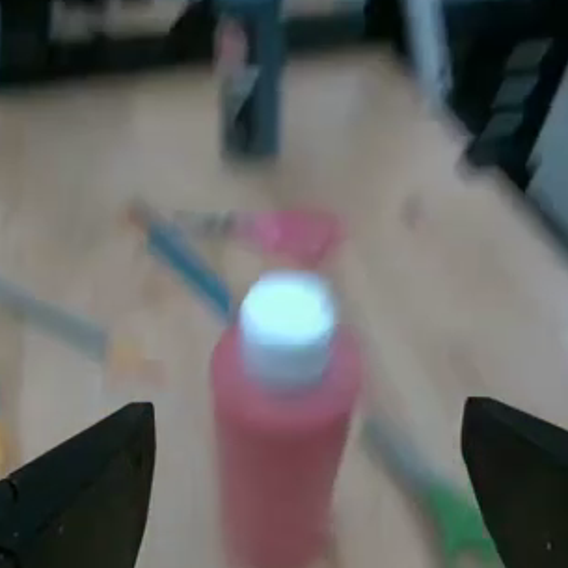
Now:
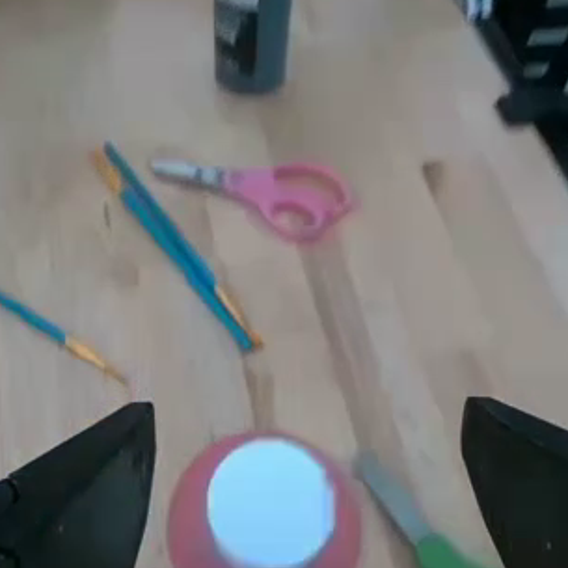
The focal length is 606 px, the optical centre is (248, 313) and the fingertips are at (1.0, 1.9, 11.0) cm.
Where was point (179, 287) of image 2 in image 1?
[198, 304]
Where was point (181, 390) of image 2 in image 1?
[204, 383]
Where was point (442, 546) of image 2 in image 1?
[445, 491]
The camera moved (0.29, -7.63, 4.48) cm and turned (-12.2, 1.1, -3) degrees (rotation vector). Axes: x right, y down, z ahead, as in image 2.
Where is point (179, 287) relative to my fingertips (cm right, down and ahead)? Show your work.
Same point in image 1: (198, 304)
Lens distortion: small
Without the rotation = (198, 304) rotated by (12.2, -1.1, 3) degrees = (189, 169)
Disparity in y = 169 - 287 = -118 px
Pixels from centre = 169 - 313 = -144 px
Depth = (focal length · move down - pixels from centre · move ahead) / disparity = (606 · (-7.63) - (-144) · 4.48) / (-118) = (-4623.78 - (-645.12)) / (-118) = -3978.66 / (-118) = 33.7 cm
Right of the camera = (x - centre x) · depth / focal length = (179 - 248) · 33.7 / 606 = -3.8 cm
Down from the camera = (y - centre y) · depth / focal length = (287 - 313) · 33.7 / 606 = -1.4 cm
From the fingertips = (right, down, depth) - fingertips = (-3.8, -1.4, 33.7) - (1.0, 1.9, 11.0) = (-4.8, -3.3, 22.7) cm
Between the fingers? no
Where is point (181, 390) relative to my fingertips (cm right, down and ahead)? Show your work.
Same point in image 1: (204, 383)
Lens distortion: small
Without the rotation = (204, 383) rotated by (12.2, -1.1, 3) degrees = (192, 251)
Disparity in y = 251 - 390 = -139 px
Pixels from centre = 251 - 313 = -62 px
Depth = (focal length · move down - pixels from centre · move ahead) / disparity = (606 · (-7.63) - (-62) · 4.48) / (-139) = (-4623.78 - (-277.76)) / (-139) = -4346.02 / (-139) = 31.3 cm
Right of the camera = (x - centre x) · depth / focal length = (181 - 248) · 31.3 / 606 = -3.5 cm
Down from the camera = (y - centre y) · depth / focal length = (390 - 313) · 31.3 / 606 = 4.0 cm
From the fingertips = (right, down, depth) - fingertips = (-3.5, 4.0, 31.3) - (1.0, 1.9, 11.0) = (-4.5, 2.1, 20.3) cm
Between the fingers? no
